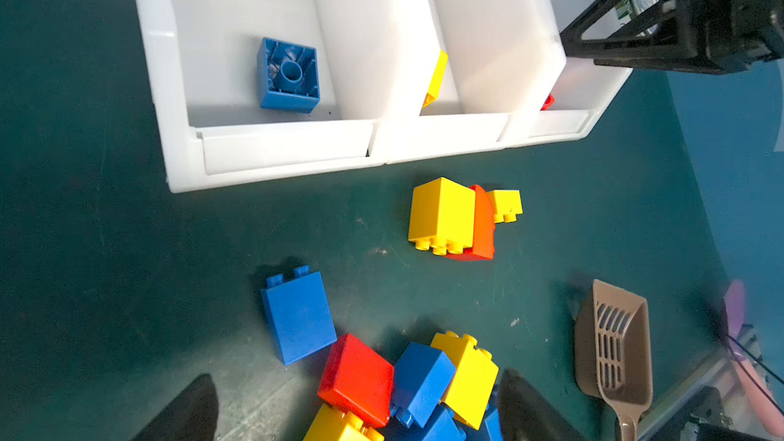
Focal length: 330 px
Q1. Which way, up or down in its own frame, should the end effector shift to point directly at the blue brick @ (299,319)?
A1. Down

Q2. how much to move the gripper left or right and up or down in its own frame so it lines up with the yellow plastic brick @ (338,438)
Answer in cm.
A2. 0.8 cm to the left, 8.5 cm down

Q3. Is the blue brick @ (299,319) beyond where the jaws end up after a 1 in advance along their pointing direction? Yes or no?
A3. Yes

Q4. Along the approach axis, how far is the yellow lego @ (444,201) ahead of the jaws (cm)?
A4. 12.6 cm

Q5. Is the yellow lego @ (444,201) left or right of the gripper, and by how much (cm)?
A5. 6.0 cm to the right

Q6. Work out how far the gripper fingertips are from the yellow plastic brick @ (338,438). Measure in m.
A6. 0.091 m

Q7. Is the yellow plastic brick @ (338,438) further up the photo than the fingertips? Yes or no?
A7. No

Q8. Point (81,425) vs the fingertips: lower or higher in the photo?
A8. Lower

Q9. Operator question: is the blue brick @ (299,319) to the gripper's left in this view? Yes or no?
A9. Yes

